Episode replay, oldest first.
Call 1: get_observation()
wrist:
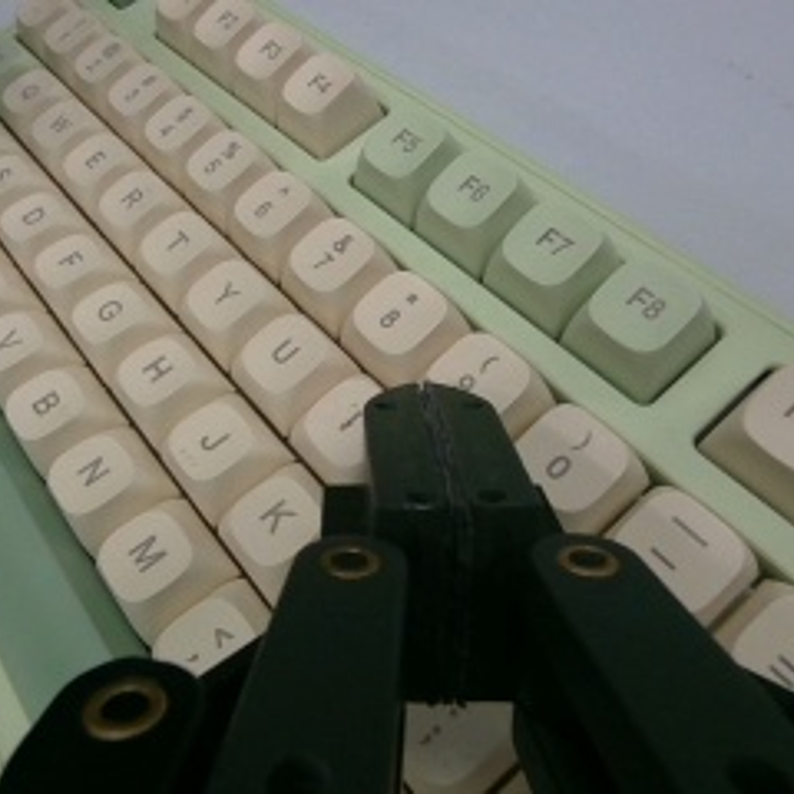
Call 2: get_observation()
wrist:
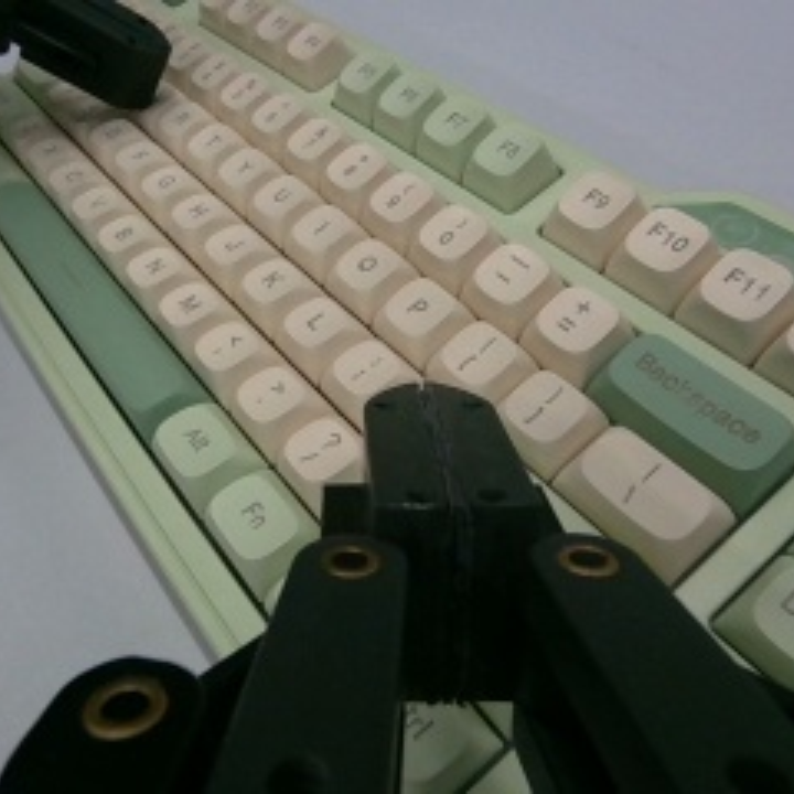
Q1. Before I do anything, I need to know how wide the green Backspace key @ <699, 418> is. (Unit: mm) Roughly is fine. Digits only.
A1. 18

